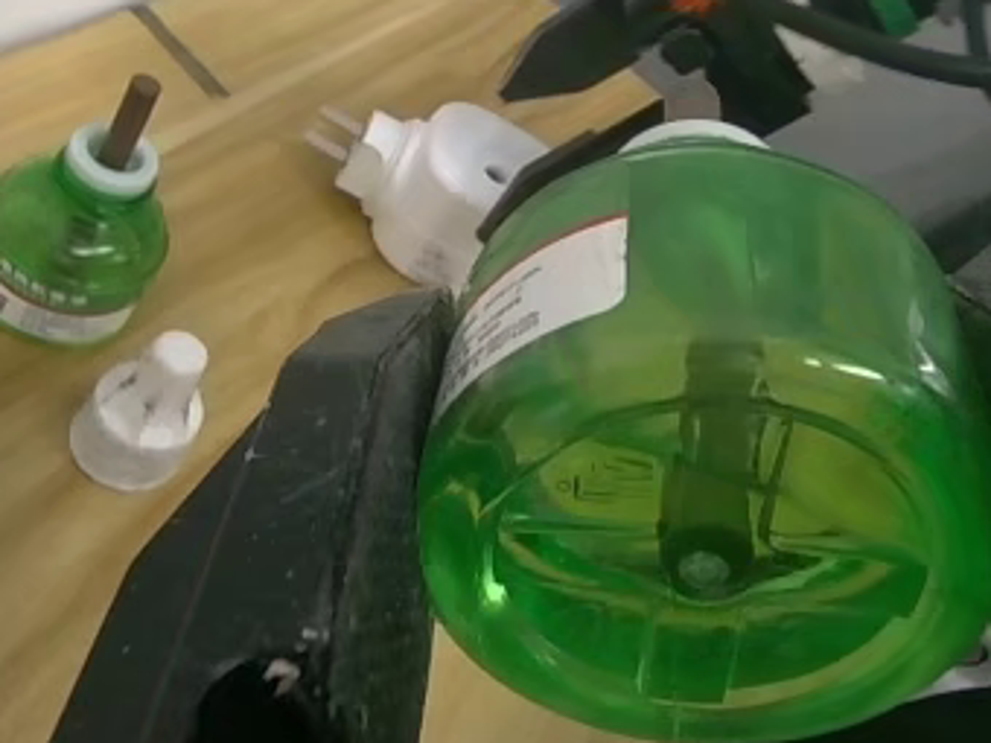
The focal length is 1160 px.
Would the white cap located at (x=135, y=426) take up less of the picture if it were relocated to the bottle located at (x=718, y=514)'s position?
No
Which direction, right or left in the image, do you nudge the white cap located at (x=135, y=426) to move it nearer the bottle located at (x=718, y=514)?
Right
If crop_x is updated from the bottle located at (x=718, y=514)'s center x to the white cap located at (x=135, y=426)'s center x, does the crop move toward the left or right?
Left
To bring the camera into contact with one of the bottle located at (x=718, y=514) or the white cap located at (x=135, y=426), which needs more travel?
The white cap
